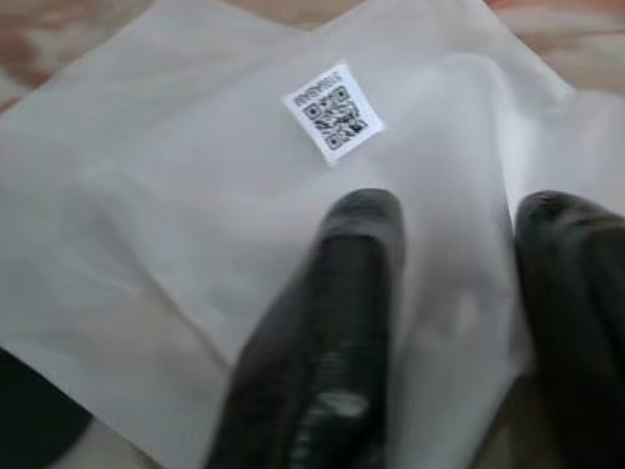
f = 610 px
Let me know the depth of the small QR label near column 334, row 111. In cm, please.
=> 13.5 cm
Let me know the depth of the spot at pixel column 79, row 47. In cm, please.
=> 20.2 cm
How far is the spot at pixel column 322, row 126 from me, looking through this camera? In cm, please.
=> 13.1 cm
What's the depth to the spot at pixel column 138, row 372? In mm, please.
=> 108 mm
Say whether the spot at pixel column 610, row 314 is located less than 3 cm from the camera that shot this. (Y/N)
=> N
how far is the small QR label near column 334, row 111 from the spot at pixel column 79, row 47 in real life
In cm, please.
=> 11.0 cm
